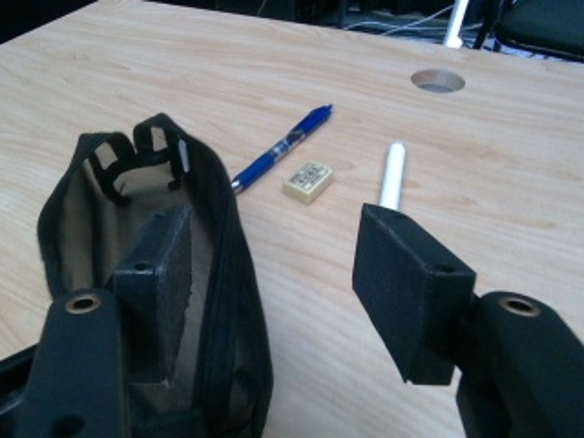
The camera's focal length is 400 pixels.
Prompt: Give the 3D distance separating the white pen at (395, 159) and the blue pen at (320, 114). (Unit: m) Digits only.
Response: 0.084

Prompt: What is the longest measurement of the eraser at (309, 181)? (Unit: m) Digits only.
Response: 0.035

Prompt: How wide is the eraser at (309, 181), so I know how far to open the claw? (Unit: m) Digits only.
Response: 0.022

Prompt: How far from the camera would you say the white pen at (395, 159) is? (Unit: m) Digits only.
Response: 0.297

Prompt: Which sits closer to the camera, the eraser at (309, 181) or the blue pen at (320, 114), in this frame?
Response: eraser

